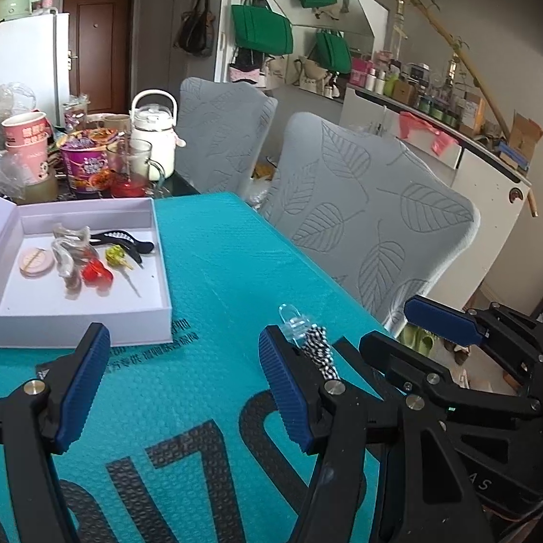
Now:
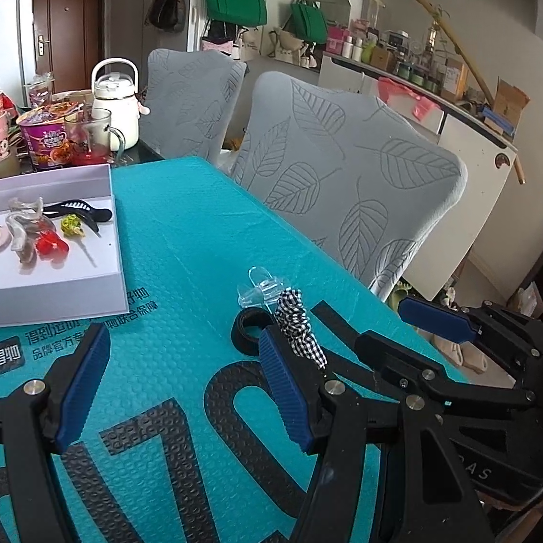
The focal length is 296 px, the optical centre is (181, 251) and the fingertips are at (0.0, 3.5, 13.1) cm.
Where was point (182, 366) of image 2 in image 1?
[220, 392]
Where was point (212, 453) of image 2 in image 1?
[244, 468]
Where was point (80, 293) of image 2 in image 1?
[125, 321]
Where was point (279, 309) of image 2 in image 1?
[305, 344]
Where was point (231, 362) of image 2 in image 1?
[263, 389]
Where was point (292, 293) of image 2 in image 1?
[318, 330]
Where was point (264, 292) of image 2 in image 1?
[293, 328]
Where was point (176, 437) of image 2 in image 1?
[214, 453]
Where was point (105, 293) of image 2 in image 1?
[149, 323]
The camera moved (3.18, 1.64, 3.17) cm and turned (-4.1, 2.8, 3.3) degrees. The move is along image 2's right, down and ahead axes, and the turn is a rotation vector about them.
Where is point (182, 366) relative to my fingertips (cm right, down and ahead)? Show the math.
Match in image 1: (220, 392)
Lens distortion: too large to triangulate
Estimated depth ~ 24.9 cm
Right of the camera ~ 0.1 cm
Down from the camera ~ 10.2 cm
From the fingertips = (right, down, depth) - fingertips = (0.1, 10.2, 24.9) - (0.0, 3.5, 13.1) = (0.1, 6.7, 11.8) cm
Between the fingers? no
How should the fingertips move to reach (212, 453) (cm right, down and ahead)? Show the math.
Match in image 1: (244, 468)
Lens distortion: too large to triangulate
Estimated depth ~ 19.1 cm
Right of the camera ~ 2.4 cm
Down from the camera ~ 15.8 cm
From the fingertips = (right, down, depth) - fingertips = (2.4, 15.8, 19.1) - (0.0, 3.5, 13.1) = (2.4, 12.3, 6.0) cm
Between the fingers? no
